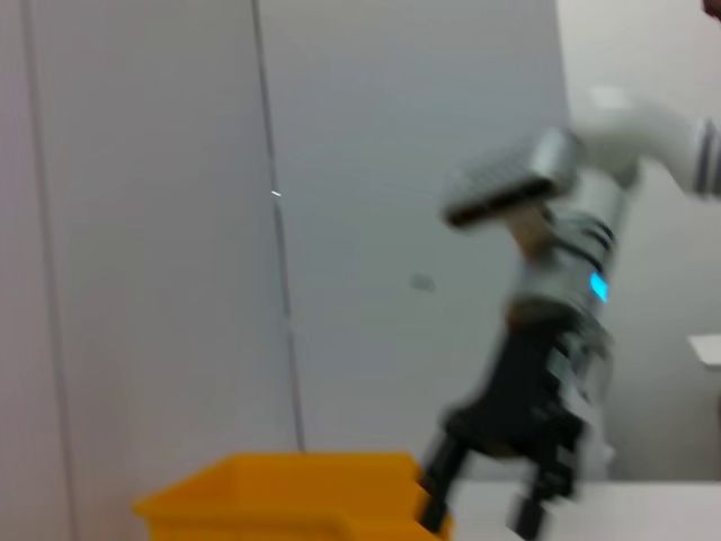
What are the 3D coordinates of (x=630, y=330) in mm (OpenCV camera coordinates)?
(981, 203, 2447)

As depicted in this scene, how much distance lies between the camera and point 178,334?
0.76 metres

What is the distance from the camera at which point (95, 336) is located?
0.65 meters

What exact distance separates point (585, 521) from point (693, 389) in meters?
1.93

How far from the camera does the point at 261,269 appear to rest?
3.042 feet

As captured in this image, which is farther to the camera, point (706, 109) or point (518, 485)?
point (706, 109)

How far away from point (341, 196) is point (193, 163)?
221 millimetres

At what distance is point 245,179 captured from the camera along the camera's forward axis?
3.005 ft

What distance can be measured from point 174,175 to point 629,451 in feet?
7.18

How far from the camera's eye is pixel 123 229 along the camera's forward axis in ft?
2.28

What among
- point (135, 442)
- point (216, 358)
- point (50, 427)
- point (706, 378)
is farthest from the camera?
point (706, 378)

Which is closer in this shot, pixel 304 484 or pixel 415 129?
pixel 304 484

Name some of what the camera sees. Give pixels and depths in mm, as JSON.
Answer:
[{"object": "yellow rectangular trash can", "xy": [283, 496], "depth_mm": 632}]

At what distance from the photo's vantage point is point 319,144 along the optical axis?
3.154 feet

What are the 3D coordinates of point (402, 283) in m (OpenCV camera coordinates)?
(0.067, 0.013, 0.923)

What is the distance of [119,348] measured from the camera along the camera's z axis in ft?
2.21

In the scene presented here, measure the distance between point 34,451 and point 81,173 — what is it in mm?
256

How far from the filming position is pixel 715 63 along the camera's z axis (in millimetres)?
2361
